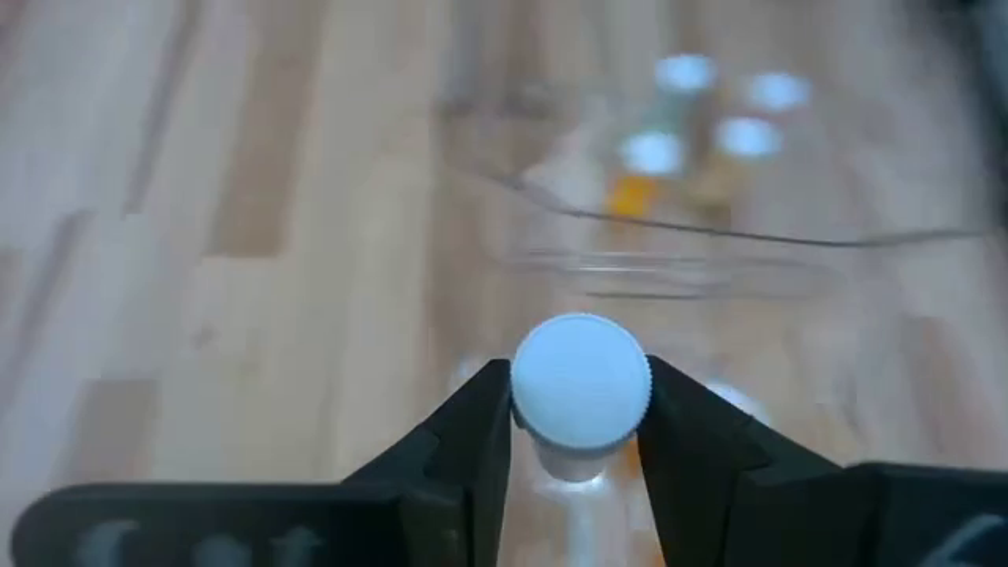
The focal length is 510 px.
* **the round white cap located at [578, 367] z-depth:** 4 inches
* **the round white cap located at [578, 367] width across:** 1 inch
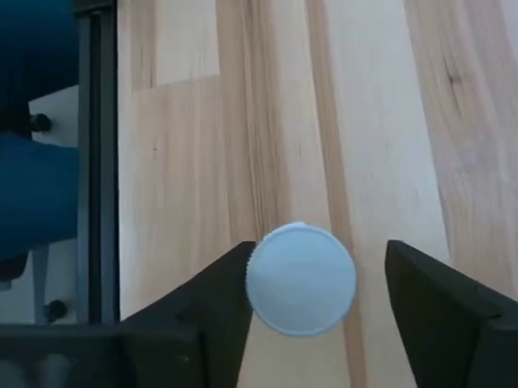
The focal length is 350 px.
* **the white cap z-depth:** 3 inches
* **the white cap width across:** 1 inch
